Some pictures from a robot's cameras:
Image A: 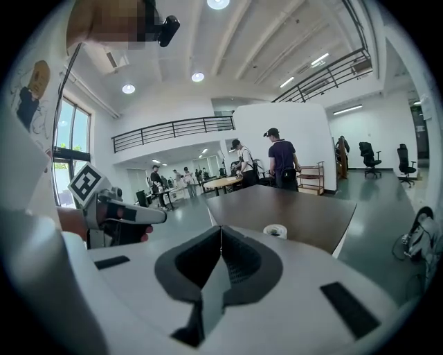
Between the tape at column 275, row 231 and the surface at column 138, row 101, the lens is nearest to the tape at column 275, row 231.
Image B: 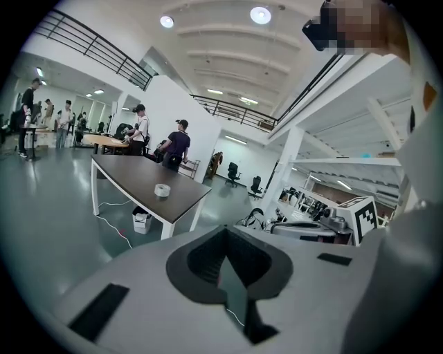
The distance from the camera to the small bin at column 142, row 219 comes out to 0.96 m.
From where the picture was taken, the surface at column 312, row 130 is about 2.11 m away.
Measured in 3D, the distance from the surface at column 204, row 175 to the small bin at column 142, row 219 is 2.53 m.
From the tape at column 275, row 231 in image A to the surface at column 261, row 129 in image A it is 3.83 m.
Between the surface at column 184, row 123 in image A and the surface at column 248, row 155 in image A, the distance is 3.83 m.
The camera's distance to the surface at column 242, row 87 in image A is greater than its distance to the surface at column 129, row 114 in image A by 1.53 m.
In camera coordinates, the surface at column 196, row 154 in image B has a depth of 3.33 m.
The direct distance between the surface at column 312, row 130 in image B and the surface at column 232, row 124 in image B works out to 3.30 m.
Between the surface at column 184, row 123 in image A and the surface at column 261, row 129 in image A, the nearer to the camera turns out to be the surface at column 261, row 129 in image A.
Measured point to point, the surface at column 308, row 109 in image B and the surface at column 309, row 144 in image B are 1.46 m apart.
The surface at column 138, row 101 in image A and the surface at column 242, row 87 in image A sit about 5.97 m from each other.
